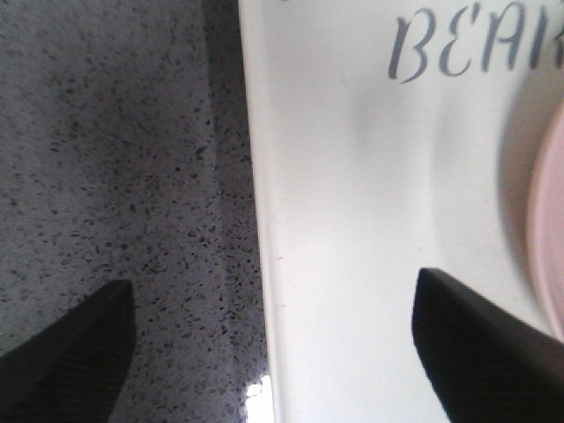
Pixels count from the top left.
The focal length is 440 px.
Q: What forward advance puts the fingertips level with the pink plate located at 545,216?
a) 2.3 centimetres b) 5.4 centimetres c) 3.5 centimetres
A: b
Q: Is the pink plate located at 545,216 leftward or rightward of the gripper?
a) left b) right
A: b
